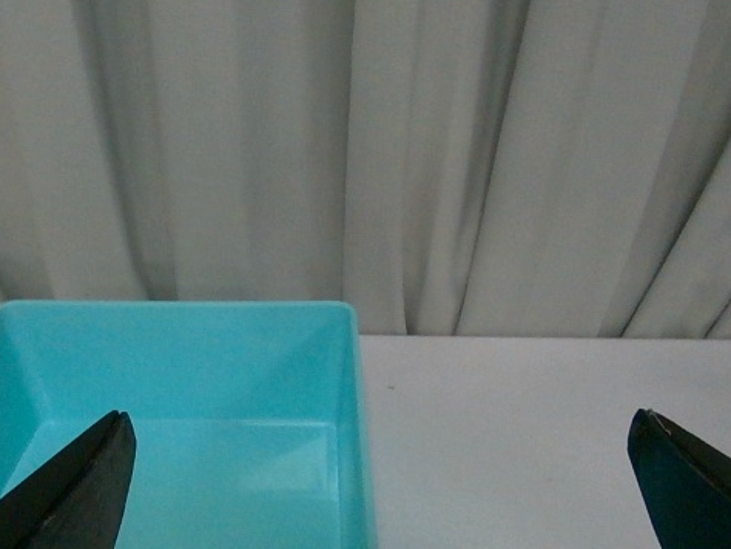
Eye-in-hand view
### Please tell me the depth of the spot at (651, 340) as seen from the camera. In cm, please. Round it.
58 centimeters

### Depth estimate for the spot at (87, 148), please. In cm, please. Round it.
44 centimeters

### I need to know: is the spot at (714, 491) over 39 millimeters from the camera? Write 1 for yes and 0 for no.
1

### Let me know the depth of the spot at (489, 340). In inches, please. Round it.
22 inches

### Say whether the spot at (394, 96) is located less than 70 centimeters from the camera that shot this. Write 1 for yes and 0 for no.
1

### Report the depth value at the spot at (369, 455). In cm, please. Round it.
29 centimeters

